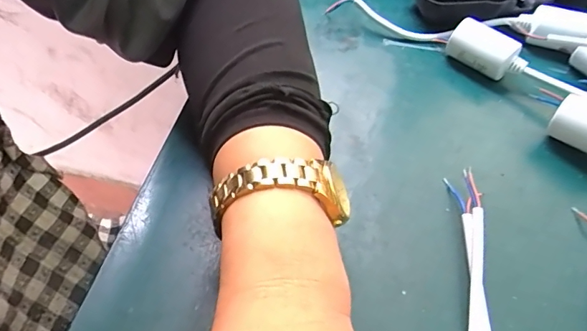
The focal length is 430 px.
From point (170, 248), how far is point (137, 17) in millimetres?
126

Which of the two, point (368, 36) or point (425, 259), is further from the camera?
point (368, 36)

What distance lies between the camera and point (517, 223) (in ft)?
0.778

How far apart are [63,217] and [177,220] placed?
8.0 centimetres

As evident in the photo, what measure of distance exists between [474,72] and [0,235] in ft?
1.017

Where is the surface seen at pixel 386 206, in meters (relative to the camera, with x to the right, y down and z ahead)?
(0.052, 0.023, 0.238)

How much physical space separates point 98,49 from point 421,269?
0.699 meters

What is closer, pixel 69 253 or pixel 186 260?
pixel 186 260

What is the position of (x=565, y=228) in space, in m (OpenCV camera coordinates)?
(0.148, 0.034, 0.233)

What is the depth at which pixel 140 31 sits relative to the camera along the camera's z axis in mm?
241

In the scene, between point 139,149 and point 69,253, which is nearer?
point 69,253

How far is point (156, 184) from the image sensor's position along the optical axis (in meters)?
0.241

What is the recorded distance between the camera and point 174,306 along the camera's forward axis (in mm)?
198

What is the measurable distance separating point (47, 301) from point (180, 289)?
0.305 ft

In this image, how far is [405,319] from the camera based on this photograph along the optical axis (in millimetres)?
201

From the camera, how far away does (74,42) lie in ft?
2.433

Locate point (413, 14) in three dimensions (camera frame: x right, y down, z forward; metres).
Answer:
(0.099, -0.125, 0.354)

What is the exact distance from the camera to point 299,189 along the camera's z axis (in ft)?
0.554

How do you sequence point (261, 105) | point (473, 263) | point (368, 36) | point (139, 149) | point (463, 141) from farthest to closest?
1. point (139, 149)
2. point (368, 36)
3. point (463, 141)
4. point (473, 263)
5. point (261, 105)

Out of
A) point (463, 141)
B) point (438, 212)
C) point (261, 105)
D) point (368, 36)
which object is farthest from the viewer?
point (368, 36)

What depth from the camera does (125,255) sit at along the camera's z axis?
21.4 centimetres

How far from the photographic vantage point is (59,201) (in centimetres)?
25.8

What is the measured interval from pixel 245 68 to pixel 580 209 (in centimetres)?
19.9
